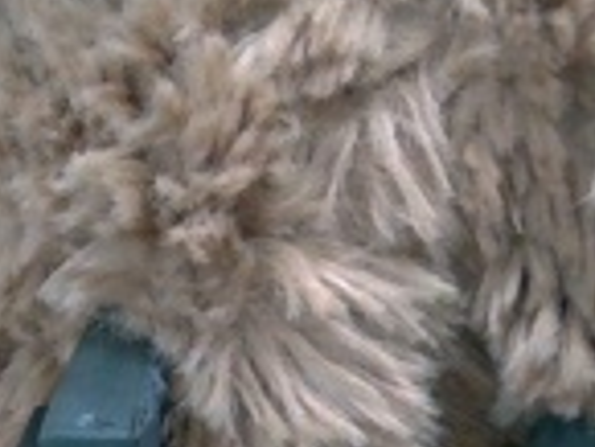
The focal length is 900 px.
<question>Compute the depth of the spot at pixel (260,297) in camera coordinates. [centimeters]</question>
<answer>Approximately 7.8 centimeters.</answer>
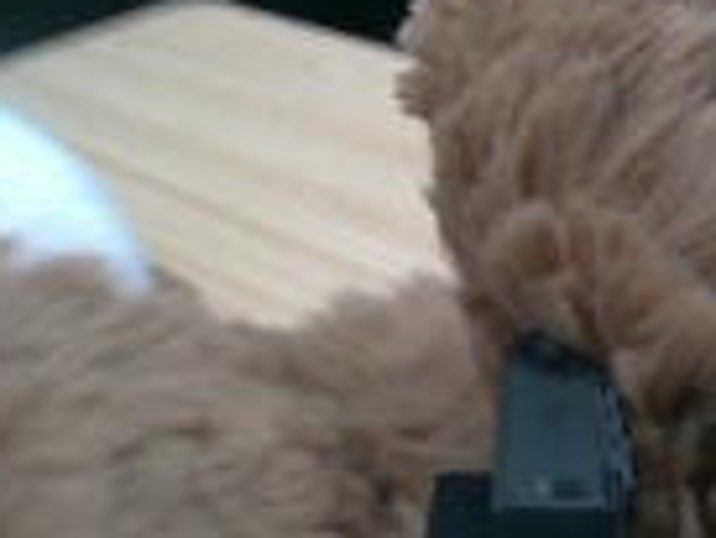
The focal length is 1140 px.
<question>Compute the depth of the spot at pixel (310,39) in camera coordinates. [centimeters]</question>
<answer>Approximately 64.6 centimeters.</answer>
